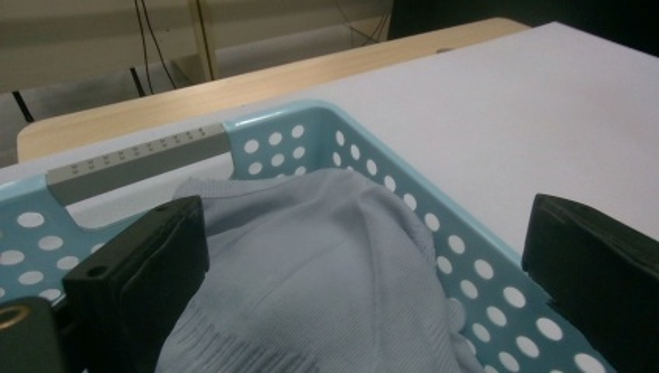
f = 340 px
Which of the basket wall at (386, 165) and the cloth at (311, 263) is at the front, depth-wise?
The cloth
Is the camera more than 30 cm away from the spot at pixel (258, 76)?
Yes
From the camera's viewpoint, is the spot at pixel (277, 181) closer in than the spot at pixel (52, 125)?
Yes
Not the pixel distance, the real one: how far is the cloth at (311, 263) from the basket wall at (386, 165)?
6.4 cm
